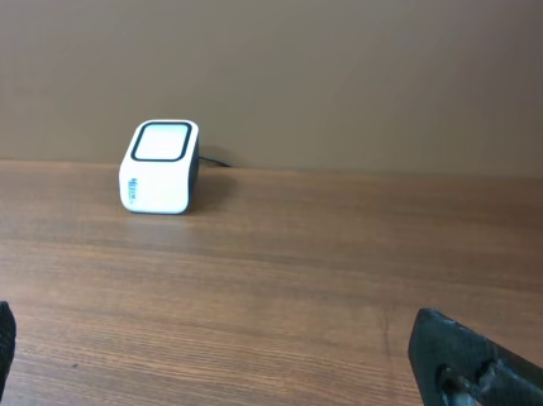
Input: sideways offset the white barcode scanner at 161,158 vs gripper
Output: left 68 millimetres
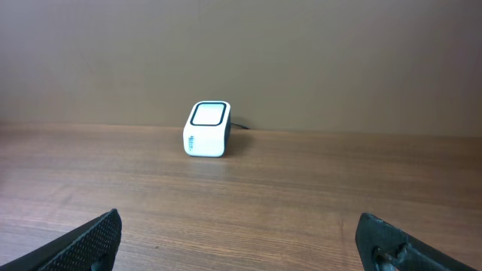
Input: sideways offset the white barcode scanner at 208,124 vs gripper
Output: left 68 millimetres
